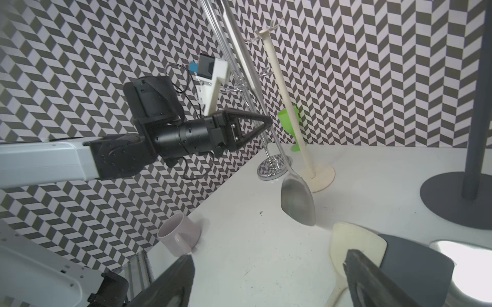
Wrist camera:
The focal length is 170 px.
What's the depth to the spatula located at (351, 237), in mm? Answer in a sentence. Judging by eye, the spatula located at (351, 237) is 341 mm from the camera.
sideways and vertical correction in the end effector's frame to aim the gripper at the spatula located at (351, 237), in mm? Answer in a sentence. The alignment correction needed for the spatula located at (351, 237) in the tool frame is 188 mm to the right and 195 mm down.
